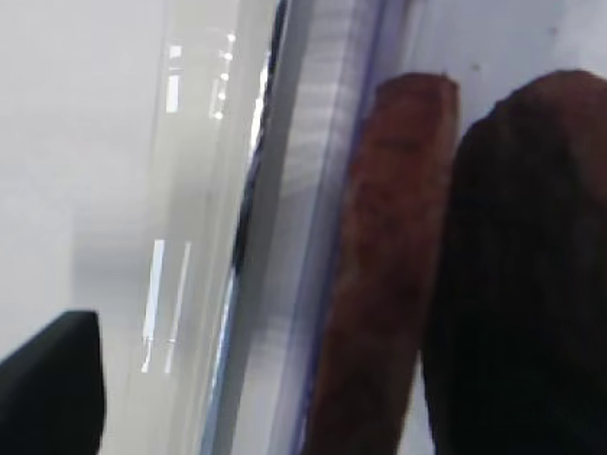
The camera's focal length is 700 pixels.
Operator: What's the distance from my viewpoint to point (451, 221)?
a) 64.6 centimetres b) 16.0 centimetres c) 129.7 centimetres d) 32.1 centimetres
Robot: b) 16.0 centimetres
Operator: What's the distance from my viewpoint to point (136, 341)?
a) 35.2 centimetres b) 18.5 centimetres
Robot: b) 18.5 centimetres
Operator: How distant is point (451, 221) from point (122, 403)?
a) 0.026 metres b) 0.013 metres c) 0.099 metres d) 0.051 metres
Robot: c) 0.099 metres
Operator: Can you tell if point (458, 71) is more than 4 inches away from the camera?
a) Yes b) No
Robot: a) Yes
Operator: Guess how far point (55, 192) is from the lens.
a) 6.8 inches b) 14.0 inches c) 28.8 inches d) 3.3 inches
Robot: a) 6.8 inches
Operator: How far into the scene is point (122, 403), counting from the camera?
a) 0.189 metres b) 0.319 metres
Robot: a) 0.189 metres
